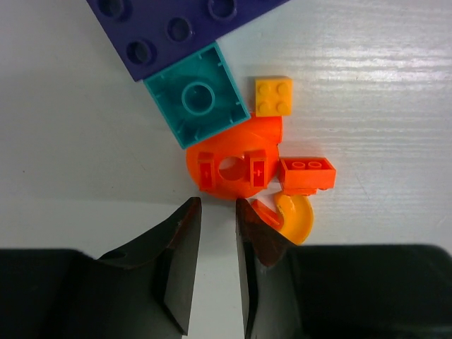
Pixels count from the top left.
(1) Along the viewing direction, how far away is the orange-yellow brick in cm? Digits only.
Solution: 12.1
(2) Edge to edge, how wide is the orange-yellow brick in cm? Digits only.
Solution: 1.6
